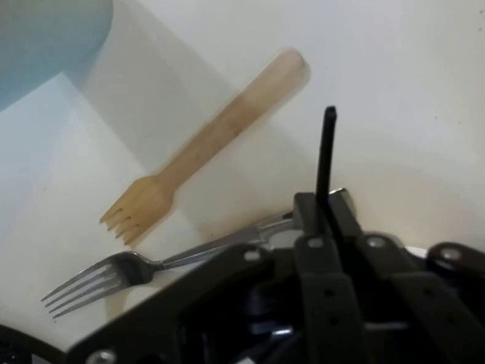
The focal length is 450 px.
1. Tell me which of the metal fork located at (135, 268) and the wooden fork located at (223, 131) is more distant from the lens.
metal fork
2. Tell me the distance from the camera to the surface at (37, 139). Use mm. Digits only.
265
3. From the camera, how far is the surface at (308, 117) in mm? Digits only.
230
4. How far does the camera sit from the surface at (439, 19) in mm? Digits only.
201
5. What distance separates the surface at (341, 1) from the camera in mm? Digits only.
206
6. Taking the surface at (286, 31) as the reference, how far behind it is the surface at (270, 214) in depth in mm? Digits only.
40
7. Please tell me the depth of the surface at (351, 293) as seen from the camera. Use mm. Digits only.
99
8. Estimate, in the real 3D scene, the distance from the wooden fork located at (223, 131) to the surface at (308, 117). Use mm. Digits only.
45
